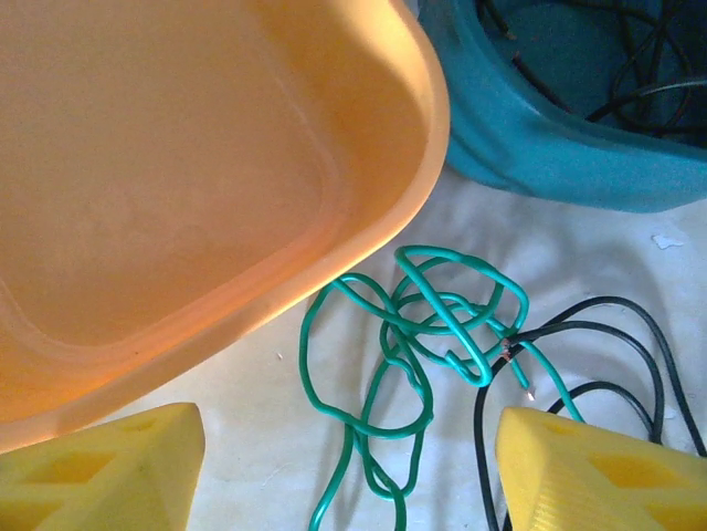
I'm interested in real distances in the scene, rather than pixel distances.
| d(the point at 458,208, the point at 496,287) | 4 centimeters. |
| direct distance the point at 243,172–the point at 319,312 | 6 centimeters. |
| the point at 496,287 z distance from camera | 18 centimeters. |
